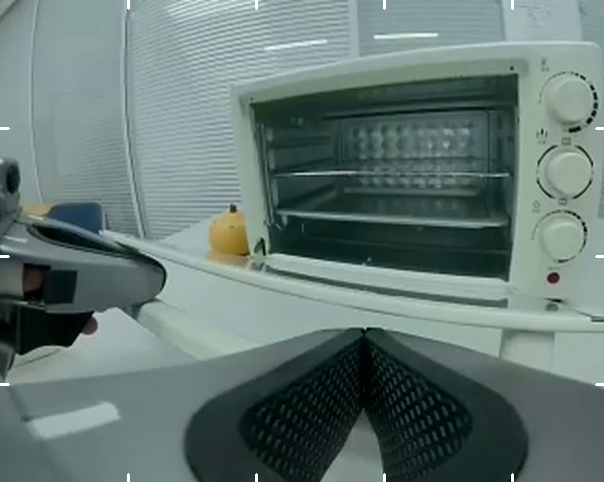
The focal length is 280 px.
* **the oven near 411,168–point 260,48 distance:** 787 millimetres
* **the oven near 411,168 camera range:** 466 millimetres
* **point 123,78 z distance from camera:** 1099 millimetres
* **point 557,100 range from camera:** 142 millimetres
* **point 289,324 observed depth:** 299 millimetres
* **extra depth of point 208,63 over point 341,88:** 695 millimetres
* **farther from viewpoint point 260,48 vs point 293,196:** Point 260,48
